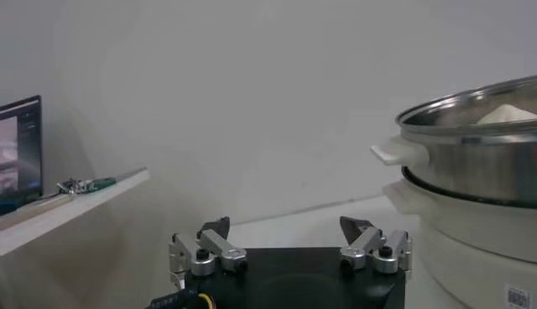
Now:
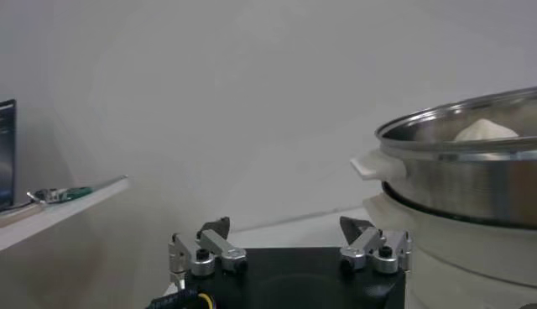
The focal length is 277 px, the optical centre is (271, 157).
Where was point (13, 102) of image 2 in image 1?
[38, 98]
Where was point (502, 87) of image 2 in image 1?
[525, 72]
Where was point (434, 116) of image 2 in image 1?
[455, 103]
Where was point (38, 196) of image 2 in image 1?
[66, 186]
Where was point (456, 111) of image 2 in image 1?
[478, 97]
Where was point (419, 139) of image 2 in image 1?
[440, 124]
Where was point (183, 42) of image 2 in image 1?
[199, 35]
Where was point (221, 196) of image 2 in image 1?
[238, 186]
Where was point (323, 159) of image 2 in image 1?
[339, 149]
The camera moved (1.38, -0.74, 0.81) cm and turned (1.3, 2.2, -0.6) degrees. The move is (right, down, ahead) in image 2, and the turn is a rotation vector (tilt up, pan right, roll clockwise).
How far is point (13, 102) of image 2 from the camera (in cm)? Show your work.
Match in image 1: (38, 98)
Lens distortion: small
Without the rotation = (38, 98) rotated by (-1.3, -2.2, 0.6) degrees = (21, 100)
Parallax in x = 21 − 13 = 8 px, too small to triangulate
Depth by eye ≈ 65.9 cm
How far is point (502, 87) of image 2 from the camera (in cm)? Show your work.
Match in image 1: (525, 72)
Lens distortion: small
Without the rotation = (525, 72) rotated by (-1.3, -2.2, 0.6) degrees = (505, 84)
Parallax in x = 505 − 502 = 3 px, too small to triangulate
Depth by eye ≈ 57.9 cm
